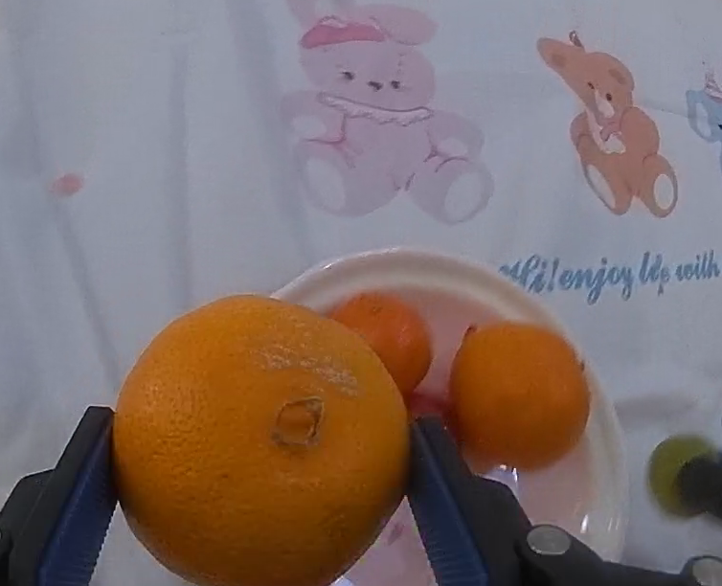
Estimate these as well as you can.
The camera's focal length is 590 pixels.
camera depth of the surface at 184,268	225 millimetres
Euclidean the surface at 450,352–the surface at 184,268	122 millimetres
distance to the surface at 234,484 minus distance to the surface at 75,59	-137 millimetres
